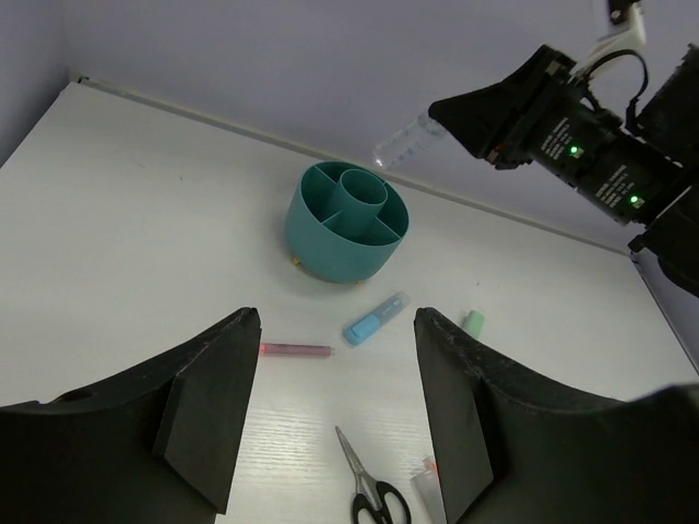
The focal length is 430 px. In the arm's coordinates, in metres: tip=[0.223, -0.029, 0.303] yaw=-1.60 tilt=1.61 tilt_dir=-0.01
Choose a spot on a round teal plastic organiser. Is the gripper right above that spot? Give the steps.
Round teal plastic organiser: pixel (328, 246)
Going straight down, the gripper lands at: (215, 507)
Error right in the picture ≈ 0.065 m
Error up in the picture ≈ 0.261 m
Picture right, in the arm's axes = (cos(yaw), sin(yaw)) = (cos(-1.60), sin(-1.60)) = (-0.029, -1.000)
Picture up, in the arm's axes = (-sin(yaw), cos(yaw)) = (1.000, -0.029)
Move = error right · picture right + error up · picture up = 0.065 · (-0.029, -1.000) + 0.261 · (1.000, -0.029) = (0.259, -0.073) m
Target = tip + move = (0.223, -0.029) + (0.259, -0.073) = (0.482, -0.102) m
Distance to move = √(0.259² + (-0.073)²) = 0.269 m
Lined up (within 0.02 m)? 0.269 ≥ 0.02, so no
